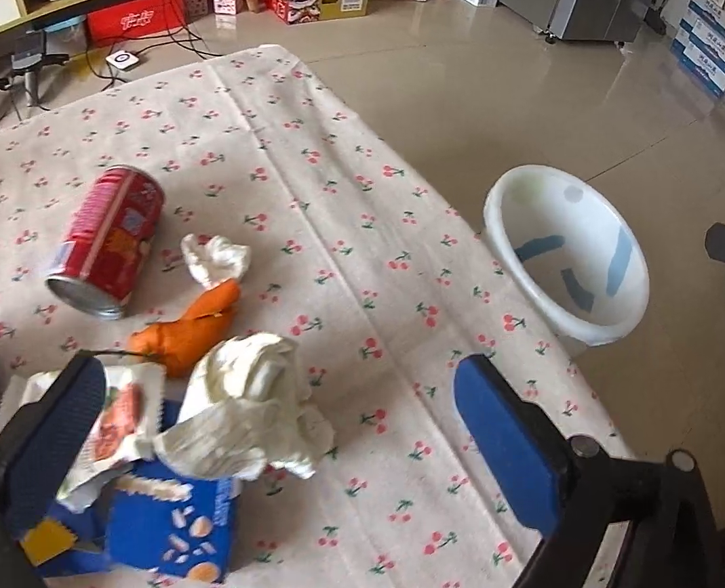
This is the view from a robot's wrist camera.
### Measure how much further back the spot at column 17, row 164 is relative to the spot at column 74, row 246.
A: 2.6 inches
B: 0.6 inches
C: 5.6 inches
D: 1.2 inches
A

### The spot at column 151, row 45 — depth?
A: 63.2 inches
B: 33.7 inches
B

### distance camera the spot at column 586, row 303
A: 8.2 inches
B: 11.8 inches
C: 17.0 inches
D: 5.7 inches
C

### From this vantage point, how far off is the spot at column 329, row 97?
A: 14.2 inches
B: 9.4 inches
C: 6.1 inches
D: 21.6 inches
A

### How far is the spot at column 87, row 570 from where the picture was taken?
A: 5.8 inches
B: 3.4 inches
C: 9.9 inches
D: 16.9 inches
A

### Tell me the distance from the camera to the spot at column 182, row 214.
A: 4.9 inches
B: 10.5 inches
B

